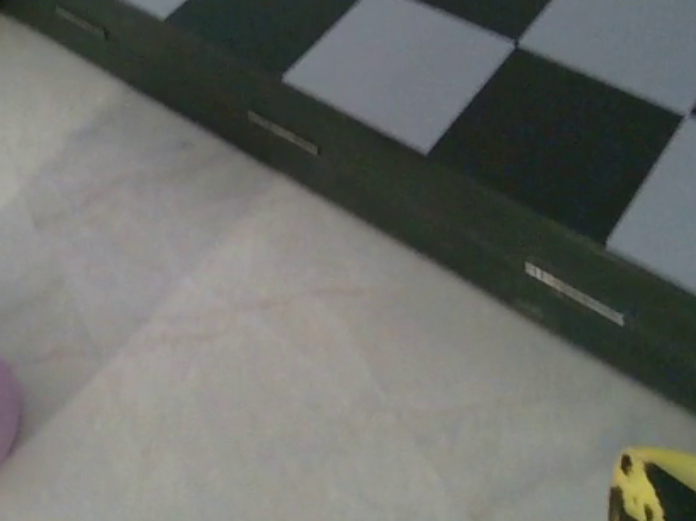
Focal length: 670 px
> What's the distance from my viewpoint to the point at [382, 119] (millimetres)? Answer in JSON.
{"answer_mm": 150}
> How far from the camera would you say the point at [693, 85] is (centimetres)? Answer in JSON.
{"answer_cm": 15.5}
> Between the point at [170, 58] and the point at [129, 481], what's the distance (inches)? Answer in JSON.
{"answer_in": 4.3}
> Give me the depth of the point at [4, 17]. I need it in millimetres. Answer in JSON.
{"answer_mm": 228}
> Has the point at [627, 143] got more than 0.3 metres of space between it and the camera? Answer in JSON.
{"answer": false}
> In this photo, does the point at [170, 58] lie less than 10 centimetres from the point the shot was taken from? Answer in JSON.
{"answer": false}
